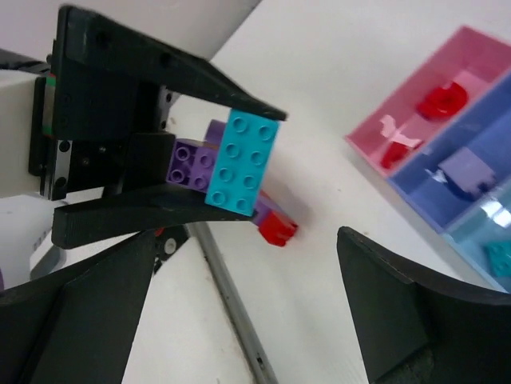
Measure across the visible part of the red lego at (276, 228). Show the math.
True size ~ 4.1 cm
Endpoints: (265, 219), (289, 238)
Size in pixels = sqrt((289 - 265)**2 + (238 - 219)**2) = 31 px
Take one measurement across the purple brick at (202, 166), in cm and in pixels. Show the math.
True size ~ 3.1 cm
Endpoints: (196, 189), (208, 147)
Size in pixels = sqrt((208 - 196)**2 + (189 - 147)**2) = 44 px
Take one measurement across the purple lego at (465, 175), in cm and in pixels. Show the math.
True size ~ 3.4 cm
Endpoints: (456, 185), (481, 160)
Size in pixels = sqrt((481 - 456)**2 + (185 - 160)**2) = 35 px
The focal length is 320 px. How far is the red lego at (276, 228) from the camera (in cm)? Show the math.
Distance = focal length * true size / size in pixels = 320 * 4.1 / 31 = 42.3 cm
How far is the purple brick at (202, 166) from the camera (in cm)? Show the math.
Distance = focal length * true size / size in pixels = 320 * 3.1 / 44 = 22.5 cm
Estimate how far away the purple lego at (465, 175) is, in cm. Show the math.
Distance = focal length * true size / size in pixels = 320 * 3.4 / 35 = 31.1 cm
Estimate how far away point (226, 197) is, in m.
0.204
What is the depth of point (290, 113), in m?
0.524
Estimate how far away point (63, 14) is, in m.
0.133
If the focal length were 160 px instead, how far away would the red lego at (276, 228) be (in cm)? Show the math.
Distance = focal length * true size / size in pixels = 160 * 4.1 / 31 = 21.2 cm
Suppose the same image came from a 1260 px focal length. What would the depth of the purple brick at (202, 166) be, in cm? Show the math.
Distance = focal length * true size / size in pixels = 1260 * 3.1 / 44 = 88.8 cm
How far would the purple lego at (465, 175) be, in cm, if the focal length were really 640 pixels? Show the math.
Distance = focal length * true size / size in pixels = 640 * 3.4 / 35 = 62.2 cm
